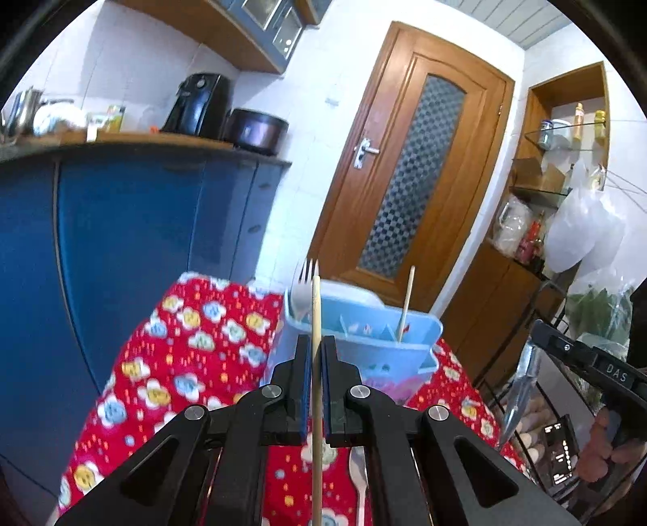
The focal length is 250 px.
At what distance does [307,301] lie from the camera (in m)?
0.247

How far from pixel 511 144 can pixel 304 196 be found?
1.338 meters

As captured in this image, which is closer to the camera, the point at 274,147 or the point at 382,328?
the point at 382,328

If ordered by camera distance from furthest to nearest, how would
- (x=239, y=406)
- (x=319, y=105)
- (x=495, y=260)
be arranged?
(x=319, y=105) → (x=495, y=260) → (x=239, y=406)

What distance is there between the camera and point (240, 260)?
4.121 ft

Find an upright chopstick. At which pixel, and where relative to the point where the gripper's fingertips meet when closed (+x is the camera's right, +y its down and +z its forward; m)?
(316, 323), offset (-0.001, -0.011, -0.001)

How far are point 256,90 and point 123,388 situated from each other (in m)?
1.585

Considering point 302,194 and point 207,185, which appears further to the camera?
point 302,194

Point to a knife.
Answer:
(519,388)

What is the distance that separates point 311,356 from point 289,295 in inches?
5.21

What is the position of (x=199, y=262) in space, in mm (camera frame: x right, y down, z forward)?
(-428, -52, 829)

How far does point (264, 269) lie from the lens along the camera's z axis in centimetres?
159.9

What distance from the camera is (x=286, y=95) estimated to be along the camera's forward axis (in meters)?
1.160

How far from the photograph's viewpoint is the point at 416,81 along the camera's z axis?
99.9 cm

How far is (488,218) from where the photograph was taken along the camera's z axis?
3.861 ft

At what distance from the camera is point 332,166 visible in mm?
1300

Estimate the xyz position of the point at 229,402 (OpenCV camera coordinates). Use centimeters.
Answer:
(-10.2, 14.3, 24.7)

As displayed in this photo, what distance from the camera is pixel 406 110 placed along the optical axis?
1.083 meters

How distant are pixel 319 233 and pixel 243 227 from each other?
1.555 feet
